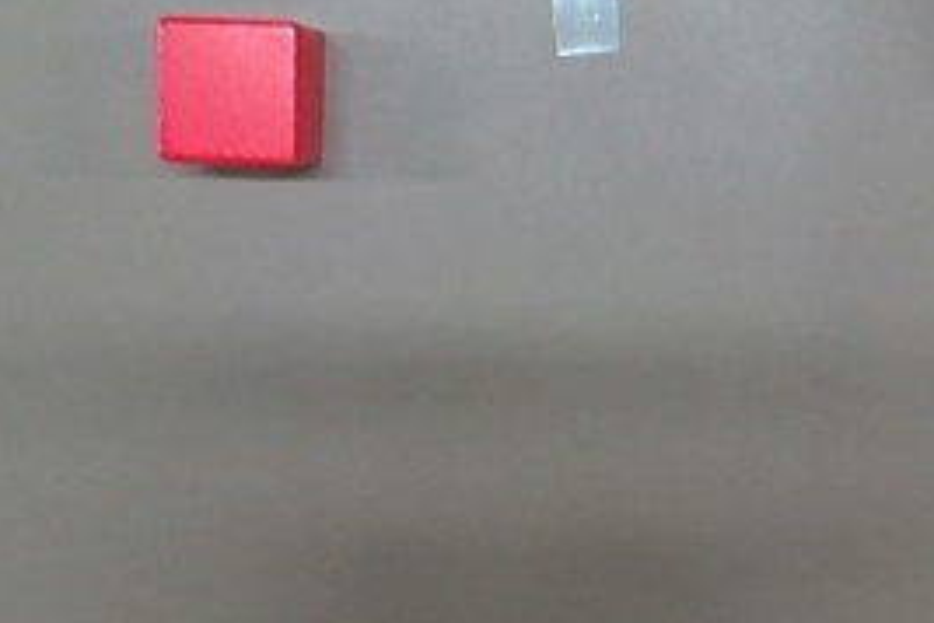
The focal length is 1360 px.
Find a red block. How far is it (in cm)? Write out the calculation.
Pixel: (243, 78)
Edges: (241, 19), (241, 166)
Span in the image = 166 - 19 = 147 px
True span: about 5.0 cm
Distance = focal length * true span / span in the image = 1360 * 5.0 / 147 = 46.3 cm
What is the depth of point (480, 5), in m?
0.503
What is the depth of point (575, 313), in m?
0.525
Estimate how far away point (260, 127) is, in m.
0.467
